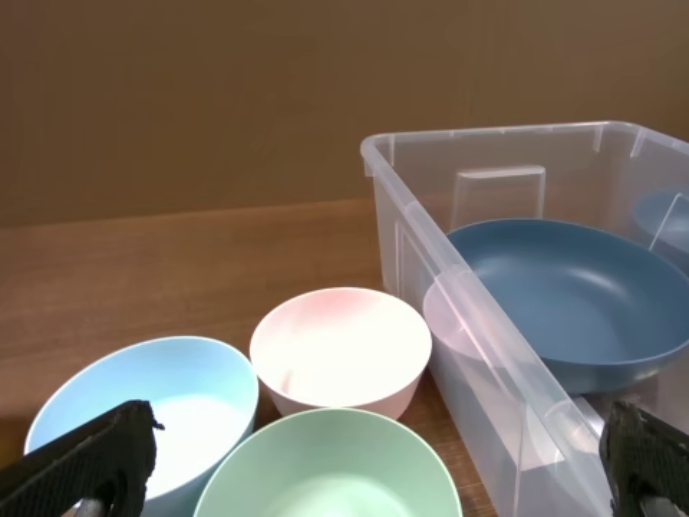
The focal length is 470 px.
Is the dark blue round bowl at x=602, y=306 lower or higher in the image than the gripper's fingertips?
higher
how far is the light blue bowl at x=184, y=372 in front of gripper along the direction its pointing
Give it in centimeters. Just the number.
17.7
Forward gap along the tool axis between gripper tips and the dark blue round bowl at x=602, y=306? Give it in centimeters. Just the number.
24.8
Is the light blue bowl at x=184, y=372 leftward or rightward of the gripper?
left
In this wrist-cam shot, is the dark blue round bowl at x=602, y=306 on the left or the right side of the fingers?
right
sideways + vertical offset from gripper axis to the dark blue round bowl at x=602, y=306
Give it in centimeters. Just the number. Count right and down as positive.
(17.7, 12.5)
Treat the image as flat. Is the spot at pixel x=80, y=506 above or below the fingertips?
below
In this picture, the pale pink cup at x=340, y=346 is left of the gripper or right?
left
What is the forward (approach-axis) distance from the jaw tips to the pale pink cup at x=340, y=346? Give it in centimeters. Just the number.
22.2
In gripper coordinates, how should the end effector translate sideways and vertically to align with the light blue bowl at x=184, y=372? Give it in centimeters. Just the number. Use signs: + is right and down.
(-13.3, 13.4)
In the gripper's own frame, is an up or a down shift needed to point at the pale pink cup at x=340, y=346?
down
